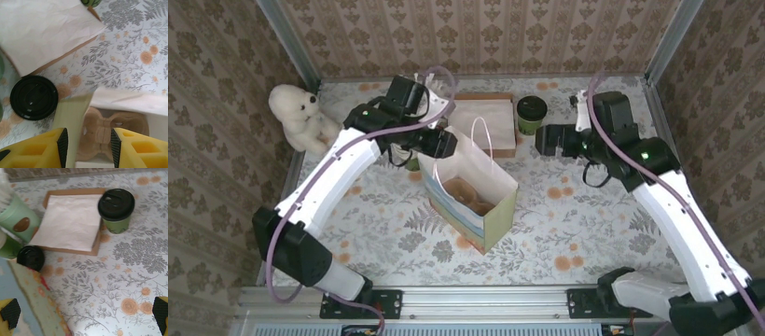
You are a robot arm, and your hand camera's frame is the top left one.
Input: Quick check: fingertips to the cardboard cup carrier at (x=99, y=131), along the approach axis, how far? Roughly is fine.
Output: 0.15m
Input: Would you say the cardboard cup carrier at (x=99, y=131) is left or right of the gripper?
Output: right
